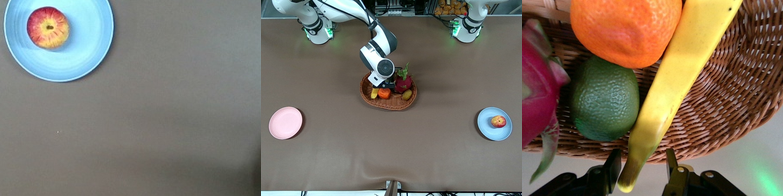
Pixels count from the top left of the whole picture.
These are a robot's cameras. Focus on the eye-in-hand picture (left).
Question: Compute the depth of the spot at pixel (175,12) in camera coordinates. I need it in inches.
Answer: ~25.7 in

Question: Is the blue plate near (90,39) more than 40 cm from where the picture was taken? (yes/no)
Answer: yes

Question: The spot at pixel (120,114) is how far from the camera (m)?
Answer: ~0.663 m

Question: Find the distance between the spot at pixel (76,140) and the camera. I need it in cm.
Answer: ~65.9 cm

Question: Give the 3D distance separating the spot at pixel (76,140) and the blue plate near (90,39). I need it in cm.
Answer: ~19.7 cm

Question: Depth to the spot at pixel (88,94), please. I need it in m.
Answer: ~0.651 m

